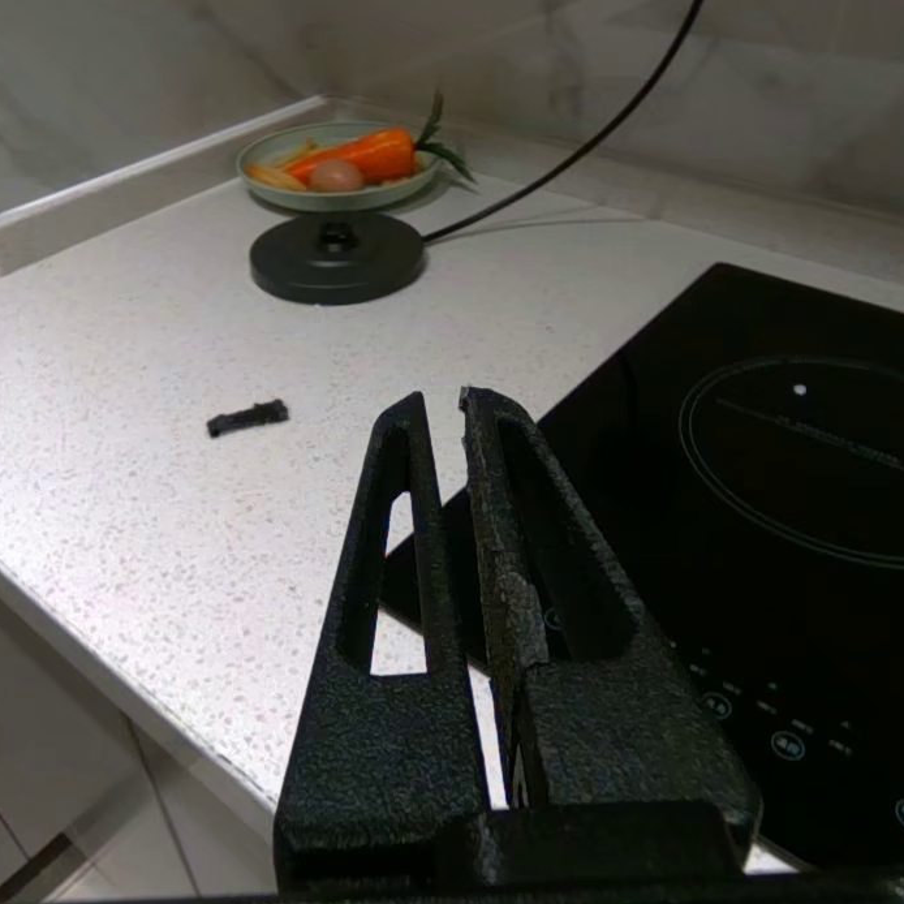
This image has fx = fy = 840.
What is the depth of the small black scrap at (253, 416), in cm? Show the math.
Actual size ≈ 5.0 cm
Endpoints: (207, 428), (287, 408)
Size in the image = √((287 − 207)² + (428 − 408)²) = 82 px
Depth = focal length × actual size / size in the image = 840 × 5.0 / 82 = 51.2 cm
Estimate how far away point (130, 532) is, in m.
0.45
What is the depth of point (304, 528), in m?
0.45
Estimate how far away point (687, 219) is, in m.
0.71
